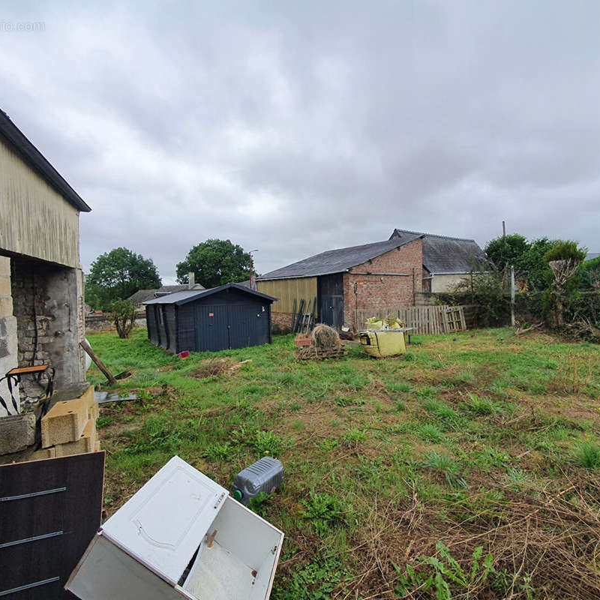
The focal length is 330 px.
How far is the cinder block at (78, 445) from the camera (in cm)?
243.1
